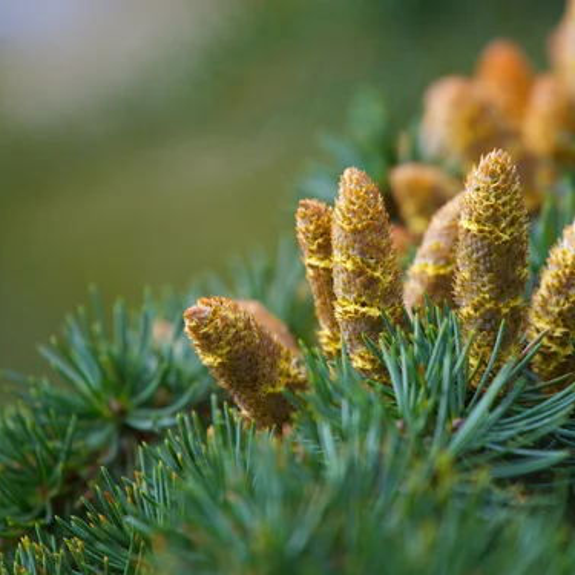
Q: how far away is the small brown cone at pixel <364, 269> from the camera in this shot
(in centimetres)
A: Close to 22.6 cm.
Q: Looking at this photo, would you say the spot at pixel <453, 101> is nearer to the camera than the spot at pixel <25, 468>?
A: No.
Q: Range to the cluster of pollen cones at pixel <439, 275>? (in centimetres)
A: About 24.6 cm from the camera.
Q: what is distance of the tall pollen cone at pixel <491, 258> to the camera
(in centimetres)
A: Its depth is about 22.7 cm.
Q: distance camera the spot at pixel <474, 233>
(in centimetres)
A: Roughly 22.7 cm from the viewpoint.
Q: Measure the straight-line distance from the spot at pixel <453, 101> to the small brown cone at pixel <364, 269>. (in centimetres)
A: Straight line: 11.0 cm.
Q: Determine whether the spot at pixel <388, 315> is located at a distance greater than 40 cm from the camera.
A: No.
